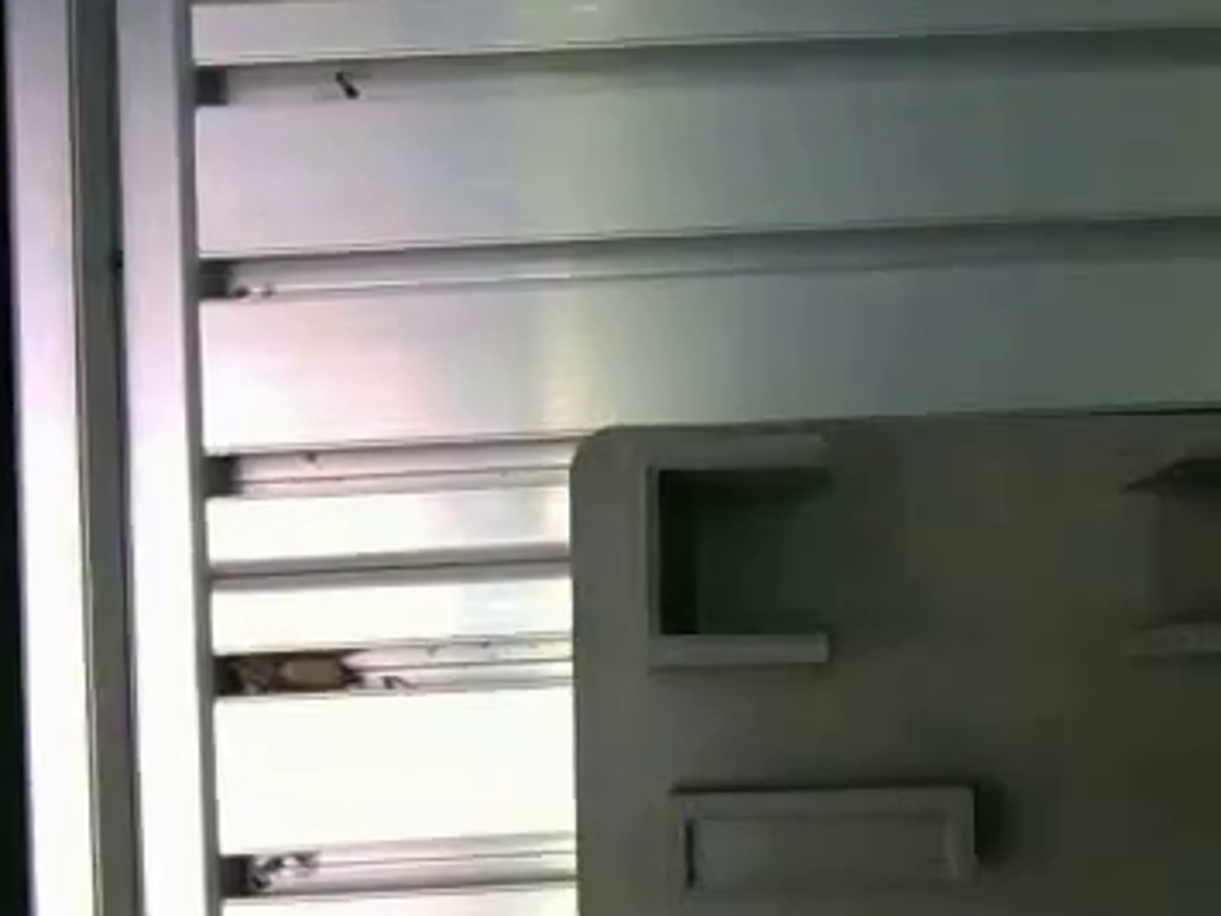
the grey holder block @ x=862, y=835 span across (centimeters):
2
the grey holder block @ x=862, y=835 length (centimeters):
6
